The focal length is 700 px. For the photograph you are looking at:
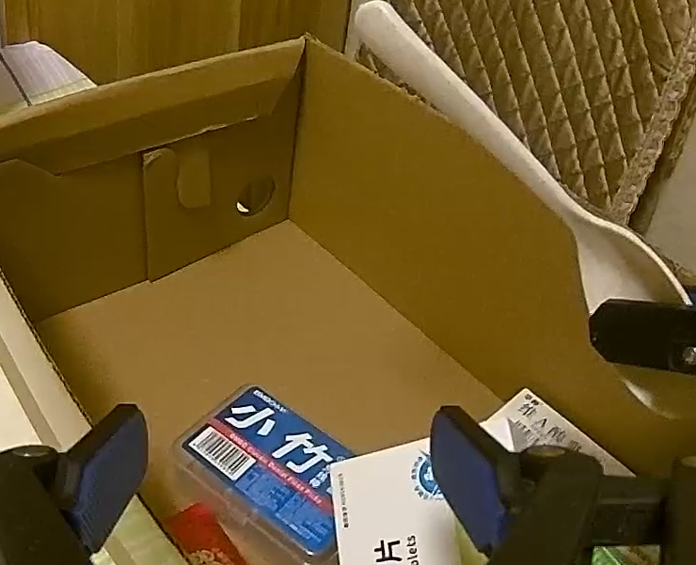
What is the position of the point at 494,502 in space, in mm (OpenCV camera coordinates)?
(24, 35, 107)

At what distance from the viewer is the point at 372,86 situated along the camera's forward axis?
1.140 feet

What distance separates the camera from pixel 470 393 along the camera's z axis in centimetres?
36.8

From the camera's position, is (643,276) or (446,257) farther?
(446,257)

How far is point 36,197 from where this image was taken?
30.9 cm

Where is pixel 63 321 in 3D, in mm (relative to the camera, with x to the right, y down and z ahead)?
(-153, 22, 359)

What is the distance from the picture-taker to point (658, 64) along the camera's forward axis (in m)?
0.599

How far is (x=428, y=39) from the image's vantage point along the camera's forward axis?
78.1 centimetres

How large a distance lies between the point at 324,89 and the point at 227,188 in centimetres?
7.9

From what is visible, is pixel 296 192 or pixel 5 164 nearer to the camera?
pixel 5 164

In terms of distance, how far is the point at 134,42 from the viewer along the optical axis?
715 millimetres

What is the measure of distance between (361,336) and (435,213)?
8.2 centimetres

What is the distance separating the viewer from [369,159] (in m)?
0.375

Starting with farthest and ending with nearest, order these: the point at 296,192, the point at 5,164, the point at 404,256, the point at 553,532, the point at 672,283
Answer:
the point at 296,192
the point at 404,256
the point at 5,164
the point at 672,283
the point at 553,532

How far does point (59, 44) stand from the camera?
25.38 inches

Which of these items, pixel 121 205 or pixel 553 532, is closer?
pixel 553 532

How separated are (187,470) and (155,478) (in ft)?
0.094

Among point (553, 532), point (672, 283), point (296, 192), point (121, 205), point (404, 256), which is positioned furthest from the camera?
point (296, 192)

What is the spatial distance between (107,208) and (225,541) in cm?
17.6

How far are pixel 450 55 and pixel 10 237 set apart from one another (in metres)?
0.586

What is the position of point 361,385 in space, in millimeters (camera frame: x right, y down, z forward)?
(7, 54, 363)

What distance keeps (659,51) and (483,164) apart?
399 mm

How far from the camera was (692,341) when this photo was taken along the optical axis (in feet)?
0.549
